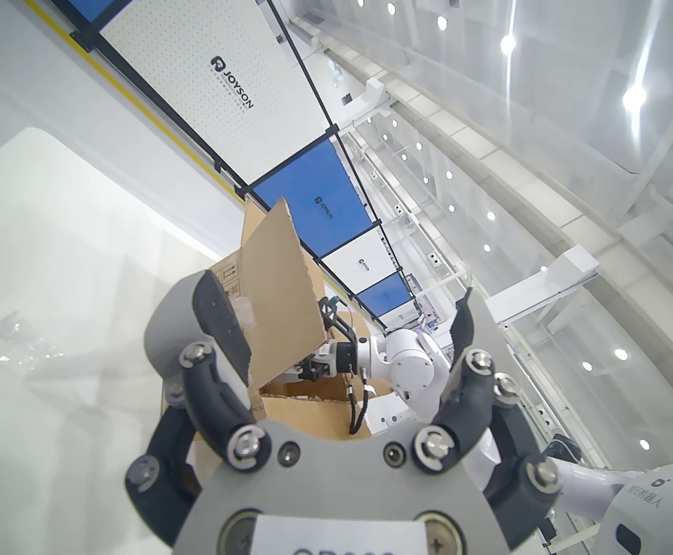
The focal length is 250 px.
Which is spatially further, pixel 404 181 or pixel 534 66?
pixel 404 181

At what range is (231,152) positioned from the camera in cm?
224.1

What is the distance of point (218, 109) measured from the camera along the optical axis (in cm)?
196.5

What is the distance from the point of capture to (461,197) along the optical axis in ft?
21.069

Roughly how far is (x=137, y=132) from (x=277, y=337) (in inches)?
81.84

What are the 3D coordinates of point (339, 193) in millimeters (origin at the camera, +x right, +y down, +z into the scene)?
(-25, -987, 2941)

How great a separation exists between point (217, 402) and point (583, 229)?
6.260 meters

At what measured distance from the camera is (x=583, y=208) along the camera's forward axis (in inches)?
174.36

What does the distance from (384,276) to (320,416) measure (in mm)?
4279

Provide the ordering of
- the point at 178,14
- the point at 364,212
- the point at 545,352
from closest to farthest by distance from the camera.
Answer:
the point at 178,14
the point at 364,212
the point at 545,352

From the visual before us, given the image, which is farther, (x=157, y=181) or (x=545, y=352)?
(x=545, y=352)

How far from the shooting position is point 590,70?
316.6cm

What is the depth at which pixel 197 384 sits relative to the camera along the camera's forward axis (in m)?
0.067

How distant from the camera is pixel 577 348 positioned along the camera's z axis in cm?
545.0

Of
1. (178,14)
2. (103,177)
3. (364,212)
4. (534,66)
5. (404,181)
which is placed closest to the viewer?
(103,177)

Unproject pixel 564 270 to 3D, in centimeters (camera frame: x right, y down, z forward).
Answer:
(401.6, -12.8, 435.1)

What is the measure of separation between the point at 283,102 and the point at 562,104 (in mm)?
4727

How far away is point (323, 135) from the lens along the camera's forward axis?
237.2 centimetres

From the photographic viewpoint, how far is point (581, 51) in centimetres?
312.4

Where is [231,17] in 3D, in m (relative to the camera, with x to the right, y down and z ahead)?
(-0.761, -1.769, 1.573)

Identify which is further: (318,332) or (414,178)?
(414,178)

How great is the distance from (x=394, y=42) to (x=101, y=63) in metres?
7.102

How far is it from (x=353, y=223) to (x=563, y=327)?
5.773 metres
